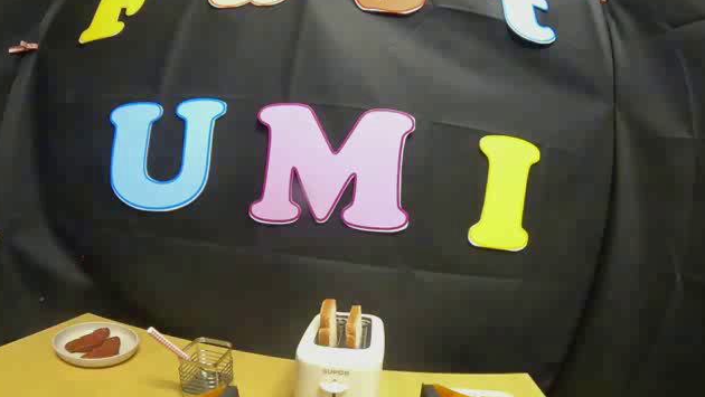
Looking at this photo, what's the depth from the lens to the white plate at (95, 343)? approximately 22.8 in
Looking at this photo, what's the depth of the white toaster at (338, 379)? approximately 16.6 in
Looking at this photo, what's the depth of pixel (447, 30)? approximately 32.4 in
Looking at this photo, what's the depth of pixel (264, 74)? approximately 32.4 in
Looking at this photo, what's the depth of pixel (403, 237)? approximately 31.4 in
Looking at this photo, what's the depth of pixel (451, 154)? approximately 31.7 in
